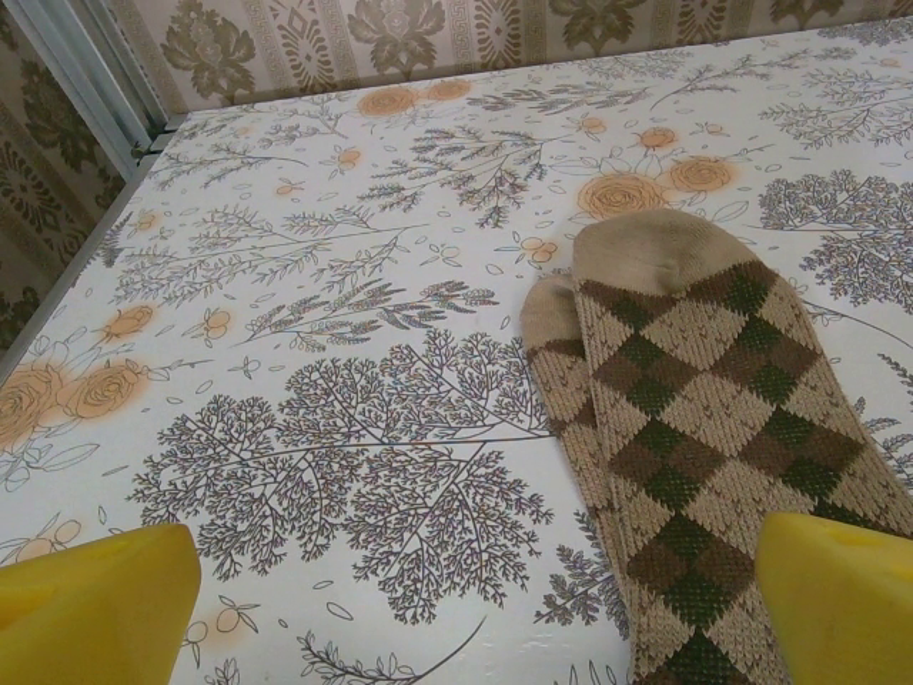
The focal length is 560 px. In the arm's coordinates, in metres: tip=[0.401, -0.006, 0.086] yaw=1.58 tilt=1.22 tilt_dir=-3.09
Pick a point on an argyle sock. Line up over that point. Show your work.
Argyle sock: at (728, 421)
Where the gripper would land: (505, 657)
Gap right in the image ≈ 0.073 m
Gap up in the image ≈ 0.058 m
Image right, in the arm's axes = (cos(yaw), sin(yaw)) = (cos(1.58), sin(1.58)) = (-0.009, 1.000)
Image up, in the arm's axes = (-sin(yaw), cos(yaw)) = (-1.000, -0.009)
Move = gap right * image right + gap up * image up = 0.073 * (-0.009, 1.000) + 0.058 * (-1.000, -0.009) = (-0.059, 0.072) m
Target = tip + move = (0.401, -0.006) + (-0.059, 0.072) = (0.342, 0.066) m
Distance to move = sqrt((-0.059)^2 + 0.072^2) = 0.093 m
Already lined up (within 0.02 m)? 0.093 >= 0.02, so no
